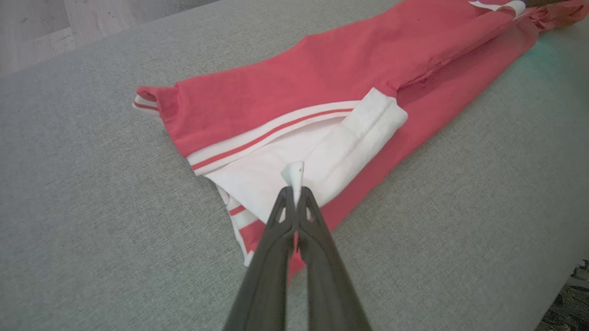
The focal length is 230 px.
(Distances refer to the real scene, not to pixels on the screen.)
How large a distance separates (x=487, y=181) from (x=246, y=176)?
20.3cm

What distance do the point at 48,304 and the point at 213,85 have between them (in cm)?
17.9

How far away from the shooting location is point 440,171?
0.611 feet

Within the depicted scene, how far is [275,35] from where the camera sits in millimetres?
235

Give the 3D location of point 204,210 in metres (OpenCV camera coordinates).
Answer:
(-0.062, 0.024, 0.156)

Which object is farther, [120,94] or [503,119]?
[503,119]

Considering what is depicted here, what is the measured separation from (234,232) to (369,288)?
0.10m

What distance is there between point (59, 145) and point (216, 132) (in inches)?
5.19

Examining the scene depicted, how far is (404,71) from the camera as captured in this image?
192 mm

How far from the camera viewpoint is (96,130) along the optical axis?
6.97 inches

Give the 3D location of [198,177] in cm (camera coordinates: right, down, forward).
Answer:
(-7.1, 0.1, 16.5)

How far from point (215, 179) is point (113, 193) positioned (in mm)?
76

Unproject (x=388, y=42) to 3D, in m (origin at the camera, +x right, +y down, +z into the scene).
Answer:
(0.094, -0.133, 0.220)

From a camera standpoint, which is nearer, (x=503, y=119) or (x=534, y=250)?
(x=534, y=250)

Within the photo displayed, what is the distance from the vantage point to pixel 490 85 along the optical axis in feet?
0.76

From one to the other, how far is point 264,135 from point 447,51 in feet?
0.62

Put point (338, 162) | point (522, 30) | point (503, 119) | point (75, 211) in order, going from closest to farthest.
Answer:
point (338, 162), point (75, 211), point (503, 119), point (522, 30)

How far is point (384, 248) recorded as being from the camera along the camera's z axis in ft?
0.52

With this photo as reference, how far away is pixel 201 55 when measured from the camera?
0.22 metres

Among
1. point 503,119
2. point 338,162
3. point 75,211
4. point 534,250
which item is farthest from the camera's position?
point 503,119

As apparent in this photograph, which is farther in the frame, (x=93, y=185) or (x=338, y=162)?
(x=93, y=185)

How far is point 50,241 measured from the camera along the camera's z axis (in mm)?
142

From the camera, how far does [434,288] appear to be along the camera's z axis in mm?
156
